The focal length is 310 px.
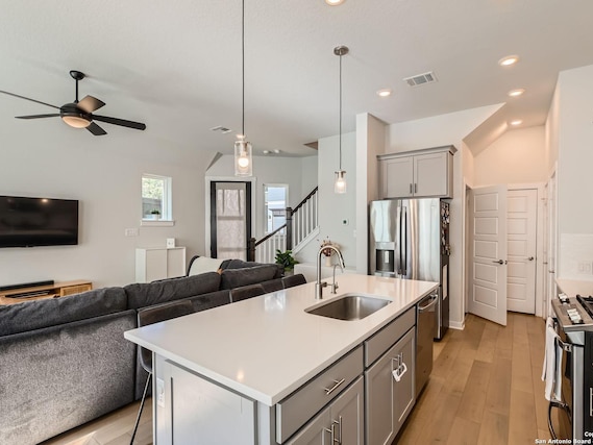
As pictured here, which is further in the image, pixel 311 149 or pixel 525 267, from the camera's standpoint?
pixel 311 149

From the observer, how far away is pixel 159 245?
6226mm

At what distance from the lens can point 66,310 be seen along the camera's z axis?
6.99 feet

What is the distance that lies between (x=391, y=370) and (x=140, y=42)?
3.28 meters

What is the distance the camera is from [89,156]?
514cm

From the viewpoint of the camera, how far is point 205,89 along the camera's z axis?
3.68 meters

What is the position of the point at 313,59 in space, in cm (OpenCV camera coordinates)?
(16, -158, 296)

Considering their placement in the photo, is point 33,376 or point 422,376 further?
point 422,376

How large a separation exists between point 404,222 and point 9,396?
4.01 metres

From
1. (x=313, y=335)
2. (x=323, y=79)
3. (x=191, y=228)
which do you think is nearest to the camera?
(x=313, y=335)

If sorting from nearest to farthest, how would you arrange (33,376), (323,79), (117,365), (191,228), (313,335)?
(313,335) < (33,376) < (117,365) < (323,79) < (191,228)

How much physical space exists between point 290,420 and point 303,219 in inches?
227

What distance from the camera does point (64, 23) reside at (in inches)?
95.7

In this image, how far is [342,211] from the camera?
561 cm

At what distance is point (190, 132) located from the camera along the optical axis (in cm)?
560

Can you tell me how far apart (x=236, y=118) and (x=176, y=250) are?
3110mm

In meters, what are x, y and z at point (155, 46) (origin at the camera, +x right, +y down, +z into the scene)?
(-1.27, -1.58, 2.75)

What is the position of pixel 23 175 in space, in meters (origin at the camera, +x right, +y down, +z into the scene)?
(-4.00, -0.69, 4.49)

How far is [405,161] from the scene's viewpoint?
14.5ft

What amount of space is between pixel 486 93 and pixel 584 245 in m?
1.99

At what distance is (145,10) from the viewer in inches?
89.8

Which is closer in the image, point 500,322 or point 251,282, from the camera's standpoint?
point 251,282

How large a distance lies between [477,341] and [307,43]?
3.95 metres
